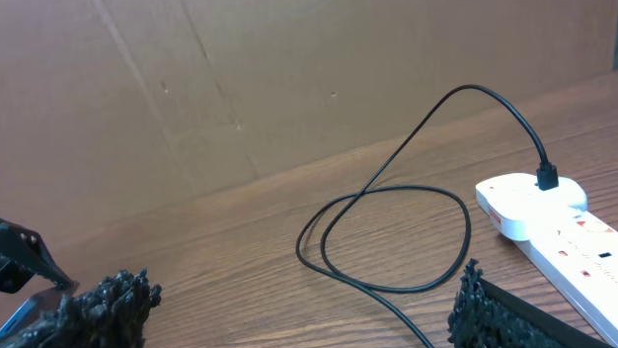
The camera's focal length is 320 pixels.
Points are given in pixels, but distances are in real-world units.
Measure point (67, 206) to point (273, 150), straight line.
Straight line: 20 in.
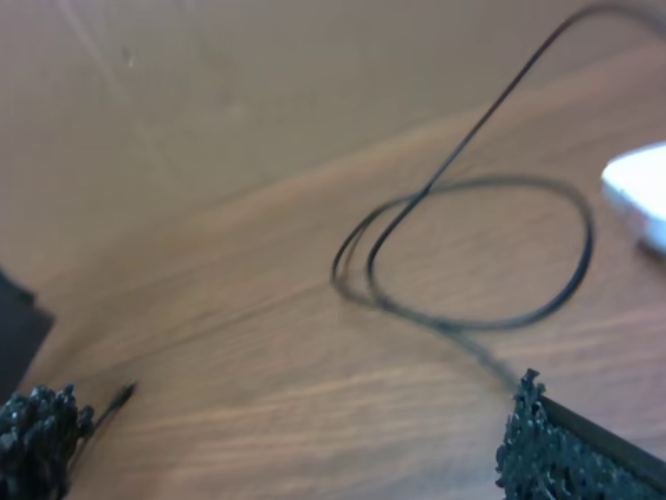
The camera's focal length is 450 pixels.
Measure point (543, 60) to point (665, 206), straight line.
Straight line: 14 in.
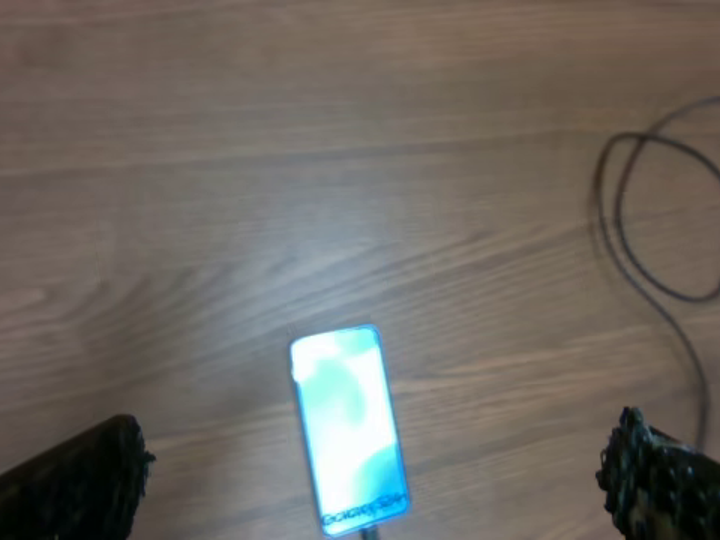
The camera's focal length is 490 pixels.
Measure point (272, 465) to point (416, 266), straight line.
Straight line: 8 in.
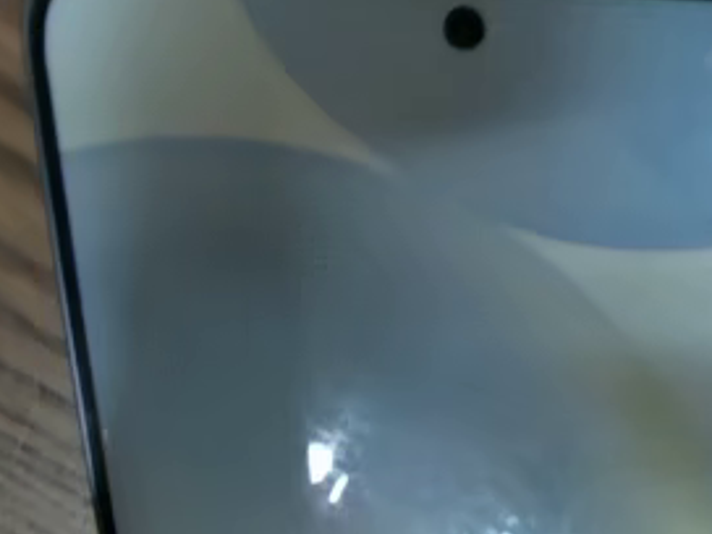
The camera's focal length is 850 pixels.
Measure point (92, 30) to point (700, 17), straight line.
Straight line: 2 in.
